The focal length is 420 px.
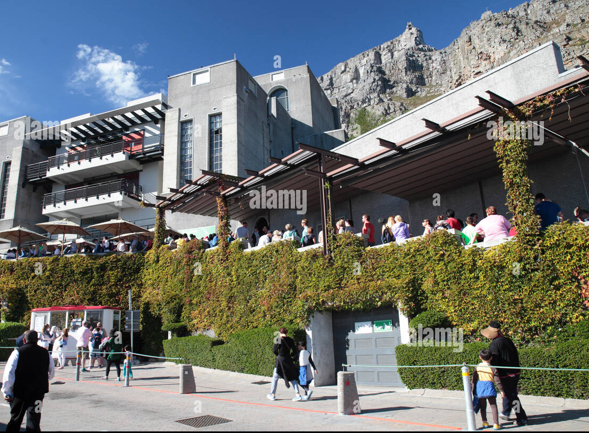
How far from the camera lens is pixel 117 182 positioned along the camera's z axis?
3051 cm

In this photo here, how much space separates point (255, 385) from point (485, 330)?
746 centimetres

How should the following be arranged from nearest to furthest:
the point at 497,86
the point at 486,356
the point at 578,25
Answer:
the point at 486,356
the point at 497,86
the point at 578,25

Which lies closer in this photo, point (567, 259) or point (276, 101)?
point (567, 259)

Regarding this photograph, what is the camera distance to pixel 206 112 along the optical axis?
2897 cm

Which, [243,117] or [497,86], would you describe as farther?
[243,117]

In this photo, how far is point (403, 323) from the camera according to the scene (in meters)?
11.8

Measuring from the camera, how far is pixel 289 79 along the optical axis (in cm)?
3820

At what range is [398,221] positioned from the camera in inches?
500

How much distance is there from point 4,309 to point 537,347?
2538 cm

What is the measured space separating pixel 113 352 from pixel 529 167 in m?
14.7

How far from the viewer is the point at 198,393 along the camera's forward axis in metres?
11.1

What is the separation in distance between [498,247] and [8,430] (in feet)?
33.9

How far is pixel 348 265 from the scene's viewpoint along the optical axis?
43.6 ft

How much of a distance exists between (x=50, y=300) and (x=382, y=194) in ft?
60.9

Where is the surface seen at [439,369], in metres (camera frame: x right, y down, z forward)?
(3.40, 3.58, 10.01)

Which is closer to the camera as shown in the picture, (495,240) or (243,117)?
(495,240)

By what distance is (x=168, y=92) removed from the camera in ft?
101

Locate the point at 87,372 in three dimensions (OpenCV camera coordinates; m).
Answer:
(-7.91, 5.95, 15.77)

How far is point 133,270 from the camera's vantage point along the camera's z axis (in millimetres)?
22403

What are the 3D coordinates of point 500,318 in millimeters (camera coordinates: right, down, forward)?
(4766, 2356, 9955)

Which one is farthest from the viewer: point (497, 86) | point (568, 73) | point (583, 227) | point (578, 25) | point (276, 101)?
point (578, 25)

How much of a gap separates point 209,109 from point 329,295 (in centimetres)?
1976
